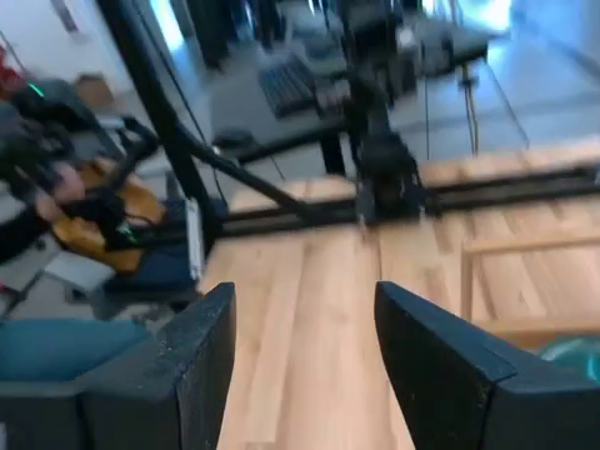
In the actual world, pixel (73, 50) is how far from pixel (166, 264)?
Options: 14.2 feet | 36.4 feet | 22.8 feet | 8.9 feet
14.2 feet
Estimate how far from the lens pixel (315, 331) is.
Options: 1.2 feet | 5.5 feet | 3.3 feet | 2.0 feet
2.0 feet
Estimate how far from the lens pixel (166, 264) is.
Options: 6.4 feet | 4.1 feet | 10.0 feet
4.1 feet
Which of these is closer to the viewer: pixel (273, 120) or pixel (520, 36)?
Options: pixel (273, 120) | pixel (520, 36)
pixel (273, 120)
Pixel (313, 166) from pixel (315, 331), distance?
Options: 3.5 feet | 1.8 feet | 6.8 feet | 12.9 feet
1.8 feet
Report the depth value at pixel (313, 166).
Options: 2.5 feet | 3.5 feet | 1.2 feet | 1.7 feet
3.5 feet
